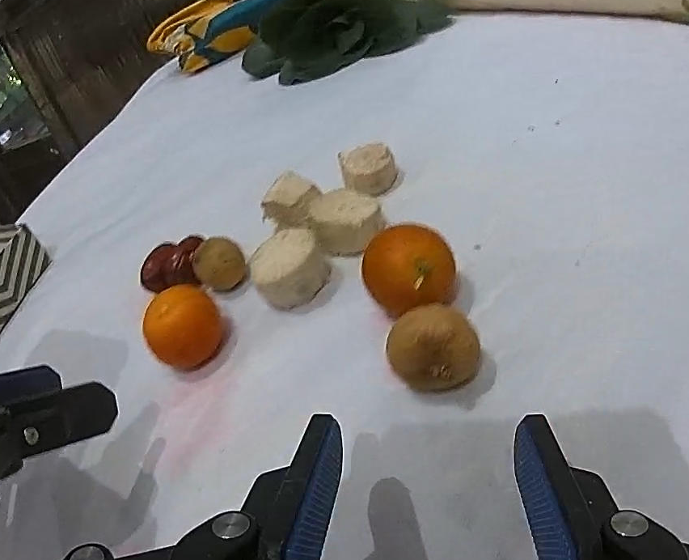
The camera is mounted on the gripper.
What's the camera's distance to the brown longan at <433, 347> (centimeters)? -> 14.2
Say the depth of the spot at pixel <602, 266>. In centimeters, please. -> 16.6
How far off is the spot at pixel <1, 177> from the brown longan at <433, 347> (centimeters)? -> 215.5
depth of the spot at pixel <134, 394>
In centimeters, please. -> 20.3
What's the depth of the spot at pixel <36, 358> in this frame (centimeters)? -> 25.2
Range to the spot at pixel <27, 559> (centimeters)? -> 16.0
